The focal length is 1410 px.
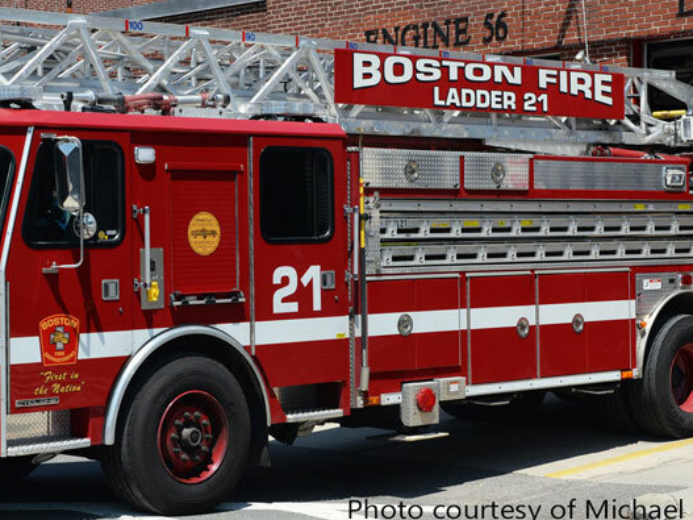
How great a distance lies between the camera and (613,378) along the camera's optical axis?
11.2 m

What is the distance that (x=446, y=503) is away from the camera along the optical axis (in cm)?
927

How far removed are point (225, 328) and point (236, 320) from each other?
0.10m

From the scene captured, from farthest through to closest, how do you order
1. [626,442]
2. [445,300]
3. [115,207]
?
[626,442] > [445,300] > [115,207]

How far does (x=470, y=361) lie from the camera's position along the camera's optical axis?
10110mm

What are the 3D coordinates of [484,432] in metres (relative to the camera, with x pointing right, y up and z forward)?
(1.23, -1.54, 12.71)

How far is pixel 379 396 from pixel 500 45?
9225mm

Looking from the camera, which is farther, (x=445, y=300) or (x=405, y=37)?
(x=405, y=37)

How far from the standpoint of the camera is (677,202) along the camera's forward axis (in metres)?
11.8

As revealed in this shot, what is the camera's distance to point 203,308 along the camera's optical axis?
8616 mm

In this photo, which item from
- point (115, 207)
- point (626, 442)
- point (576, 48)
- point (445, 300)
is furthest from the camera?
point (576, 48)

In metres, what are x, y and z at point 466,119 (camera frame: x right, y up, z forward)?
(0.94, 1.11, 11.19)

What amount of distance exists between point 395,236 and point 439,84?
1.66 meters

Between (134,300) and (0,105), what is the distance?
4.53 feet

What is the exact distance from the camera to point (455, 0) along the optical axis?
1829 cm

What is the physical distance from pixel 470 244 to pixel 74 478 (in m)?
3.32

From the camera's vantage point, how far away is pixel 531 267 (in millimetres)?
10621

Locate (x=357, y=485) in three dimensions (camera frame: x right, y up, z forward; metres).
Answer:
(0.07, -1.60, 10.05)

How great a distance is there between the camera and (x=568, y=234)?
35.8 feet

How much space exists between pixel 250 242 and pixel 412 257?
1.40 m

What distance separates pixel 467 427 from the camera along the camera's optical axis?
12997mm

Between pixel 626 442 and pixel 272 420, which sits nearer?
pixel 272 420

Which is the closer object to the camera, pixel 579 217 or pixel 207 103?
pixel 207 103
